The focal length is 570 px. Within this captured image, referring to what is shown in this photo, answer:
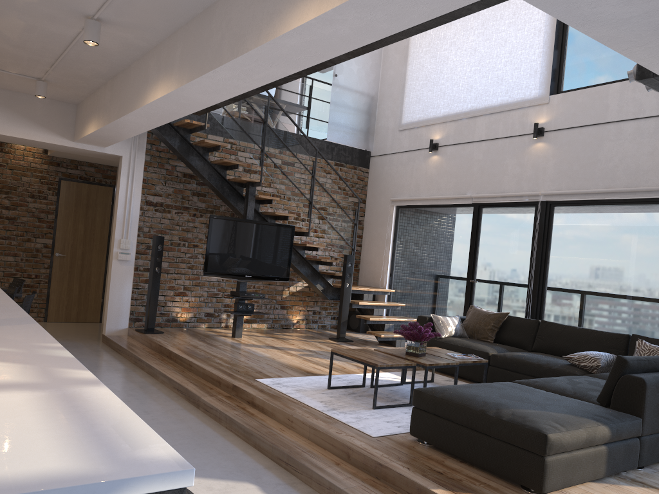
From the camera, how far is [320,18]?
259 cm

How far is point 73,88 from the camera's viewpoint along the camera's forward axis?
6046mm

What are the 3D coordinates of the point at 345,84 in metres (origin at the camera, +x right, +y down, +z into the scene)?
(0.26, -2.70, 8.99)

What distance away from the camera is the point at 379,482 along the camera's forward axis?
10.6 feet

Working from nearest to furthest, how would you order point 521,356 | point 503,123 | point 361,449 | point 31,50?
point 361,449 → point 31,50 → point 521,356 → point 503,123

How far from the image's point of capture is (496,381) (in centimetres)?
558

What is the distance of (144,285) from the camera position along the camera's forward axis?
7.39 metres

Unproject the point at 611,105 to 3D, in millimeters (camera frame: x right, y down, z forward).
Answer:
(3030, -1615, 6140)

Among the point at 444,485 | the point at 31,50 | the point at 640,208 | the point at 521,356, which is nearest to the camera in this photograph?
the point at 444,485

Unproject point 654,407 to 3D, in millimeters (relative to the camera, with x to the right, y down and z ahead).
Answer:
(2053, 958, 3601)

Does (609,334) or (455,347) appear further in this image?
(455,347)

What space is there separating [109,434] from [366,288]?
7.19 m

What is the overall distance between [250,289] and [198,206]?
142 centimetres

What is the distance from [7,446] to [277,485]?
238 centimetres

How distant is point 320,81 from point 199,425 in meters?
6.11

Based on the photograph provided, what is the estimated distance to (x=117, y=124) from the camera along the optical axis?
18.0 feet

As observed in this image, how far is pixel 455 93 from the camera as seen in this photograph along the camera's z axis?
26.2 ft

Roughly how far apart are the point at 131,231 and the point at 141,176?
71cm

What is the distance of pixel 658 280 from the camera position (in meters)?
5.69

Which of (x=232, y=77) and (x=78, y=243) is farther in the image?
(x=78, y=243)

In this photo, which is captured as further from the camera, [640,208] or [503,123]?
[503,123]

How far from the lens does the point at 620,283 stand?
599 cm

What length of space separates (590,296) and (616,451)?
3.22m
